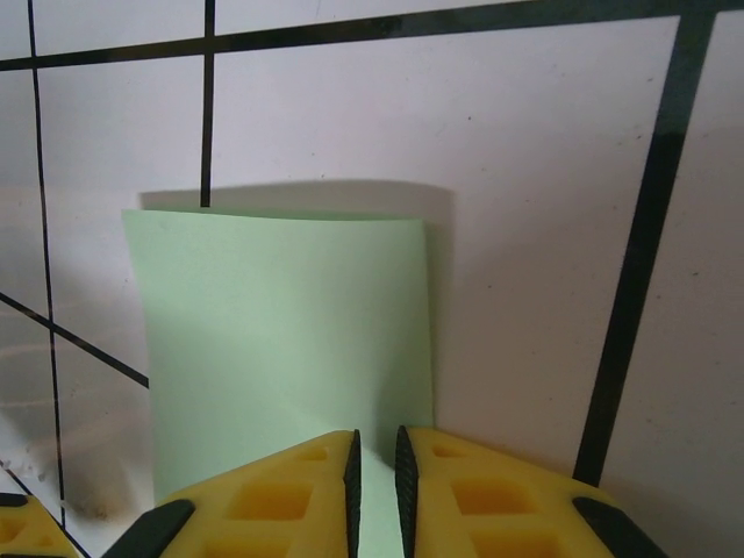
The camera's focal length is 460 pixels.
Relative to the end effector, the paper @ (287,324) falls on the left.
